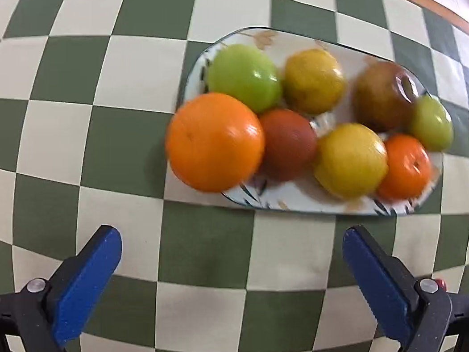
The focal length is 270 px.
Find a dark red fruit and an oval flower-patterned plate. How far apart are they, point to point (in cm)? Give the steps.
Dark red fruit: pixel (287, 144), depth ≈ 18.0 cm
Oval flower-patterned plate: pixel (300, 201), depth ≈ 21.4 cm
Offset across the image ≈ 4.9 cm
Depth offset = 21.4 - 18.0 = 3.4 cm
Distance = sqrt(offset across the image^2 + depth offset^2) = sqrt(4.9^2 + 3.4^2) = 6.0 cm
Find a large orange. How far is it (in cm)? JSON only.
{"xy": [215, 141], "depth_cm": 15.3}
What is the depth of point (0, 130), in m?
0.211
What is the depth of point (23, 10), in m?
0.232
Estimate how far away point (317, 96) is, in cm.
19.6
